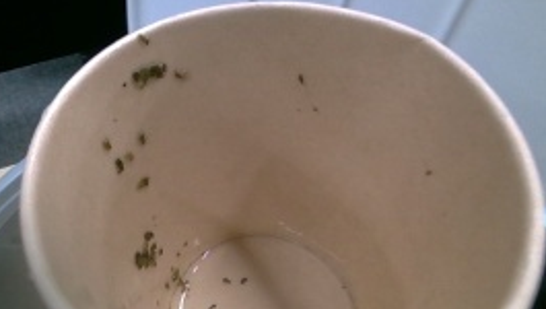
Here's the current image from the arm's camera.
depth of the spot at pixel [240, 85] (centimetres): 10.9
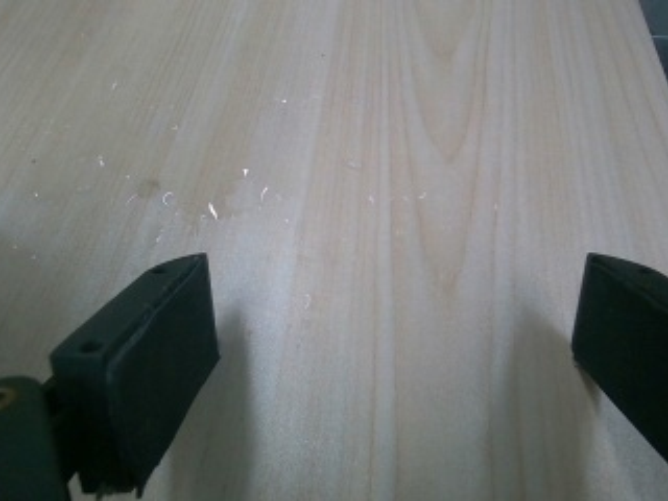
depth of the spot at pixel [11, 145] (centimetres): 13.5
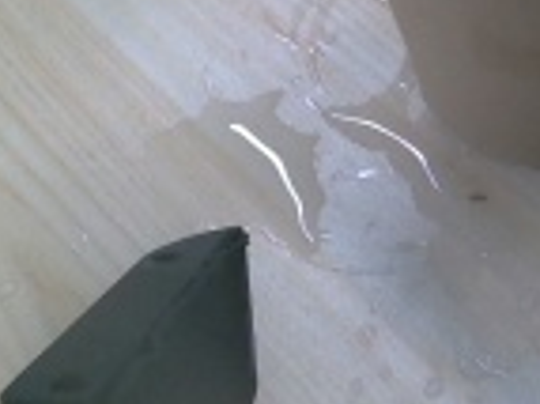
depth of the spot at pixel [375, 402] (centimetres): 12.9
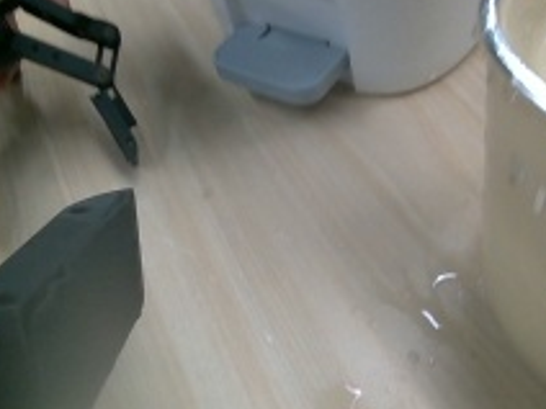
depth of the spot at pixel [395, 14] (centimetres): 25.3
